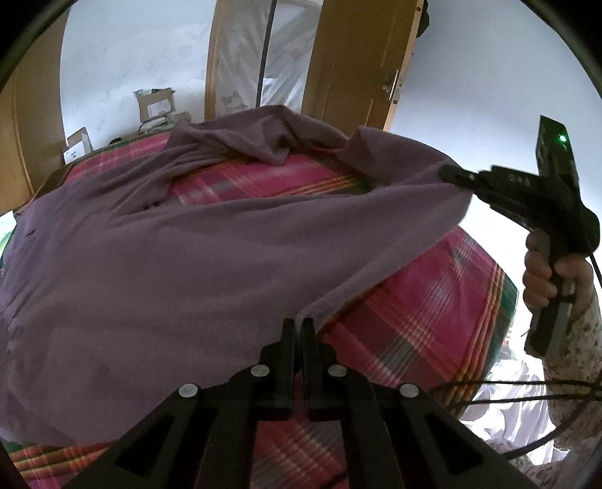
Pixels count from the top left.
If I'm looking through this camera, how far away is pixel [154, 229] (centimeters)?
17.9
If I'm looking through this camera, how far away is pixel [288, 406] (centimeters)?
6.4
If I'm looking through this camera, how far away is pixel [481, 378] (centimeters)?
14.7
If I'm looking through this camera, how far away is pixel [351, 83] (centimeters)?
101.8
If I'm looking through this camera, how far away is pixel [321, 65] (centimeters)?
120.7
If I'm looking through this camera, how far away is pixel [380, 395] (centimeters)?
6.7
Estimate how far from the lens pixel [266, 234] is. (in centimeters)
20.5
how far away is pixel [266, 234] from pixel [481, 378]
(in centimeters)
25.1
